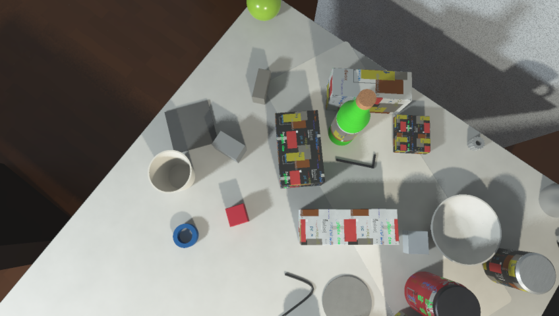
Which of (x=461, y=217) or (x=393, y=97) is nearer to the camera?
(x=393, y=97)

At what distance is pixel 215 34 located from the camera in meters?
1.668

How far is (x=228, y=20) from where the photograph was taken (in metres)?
1.682

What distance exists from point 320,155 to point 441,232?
0.316 m

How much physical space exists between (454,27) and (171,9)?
1.301 m

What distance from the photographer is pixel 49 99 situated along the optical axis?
1.605m

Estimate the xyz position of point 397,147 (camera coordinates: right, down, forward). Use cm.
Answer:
(26.0, -2.4, 74.7)

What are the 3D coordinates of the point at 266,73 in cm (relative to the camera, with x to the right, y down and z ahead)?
(-2.9, -19.0, 76.4)

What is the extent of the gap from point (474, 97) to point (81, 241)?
4.301ft

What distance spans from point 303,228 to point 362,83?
0.317 meters

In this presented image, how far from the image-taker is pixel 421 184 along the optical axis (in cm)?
76.0

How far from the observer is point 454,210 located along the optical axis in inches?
29.32

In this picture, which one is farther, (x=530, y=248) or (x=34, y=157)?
(x=34, y=157)

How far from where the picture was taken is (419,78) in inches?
53.44

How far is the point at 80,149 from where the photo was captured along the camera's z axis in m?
1.564

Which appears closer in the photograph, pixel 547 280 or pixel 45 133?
pixel 547 280

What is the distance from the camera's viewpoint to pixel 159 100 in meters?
1.607
